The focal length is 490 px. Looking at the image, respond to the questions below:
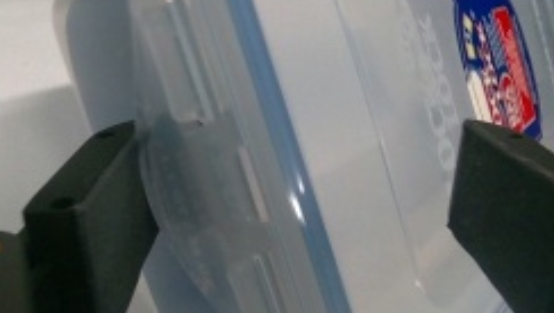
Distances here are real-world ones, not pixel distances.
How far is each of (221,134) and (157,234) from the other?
0.036 metres

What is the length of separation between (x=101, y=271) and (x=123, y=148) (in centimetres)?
2.4

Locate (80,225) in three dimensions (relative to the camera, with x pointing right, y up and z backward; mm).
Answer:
(-29, -10, -72)

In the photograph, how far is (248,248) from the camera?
0.286 ft

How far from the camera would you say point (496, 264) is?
0.302 feet

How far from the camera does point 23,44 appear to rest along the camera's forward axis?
15.1 centimetres

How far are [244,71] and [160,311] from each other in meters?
0.081

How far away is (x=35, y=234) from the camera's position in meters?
0.072

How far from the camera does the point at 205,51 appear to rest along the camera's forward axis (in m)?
0.081

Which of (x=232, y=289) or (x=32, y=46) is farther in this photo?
(x=32, y=46)

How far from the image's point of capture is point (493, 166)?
0.303 ft

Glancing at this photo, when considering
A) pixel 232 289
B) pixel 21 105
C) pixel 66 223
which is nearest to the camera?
pixel 66 223

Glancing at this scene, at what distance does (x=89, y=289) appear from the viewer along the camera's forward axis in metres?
0.074

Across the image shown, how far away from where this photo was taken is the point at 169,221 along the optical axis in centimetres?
9.9

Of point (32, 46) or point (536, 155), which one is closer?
point (536, 155)

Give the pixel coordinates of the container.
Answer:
(334, 123)

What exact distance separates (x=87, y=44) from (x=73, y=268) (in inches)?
2.13

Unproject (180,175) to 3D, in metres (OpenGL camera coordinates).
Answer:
(-0.018, -0.004, -0.093)
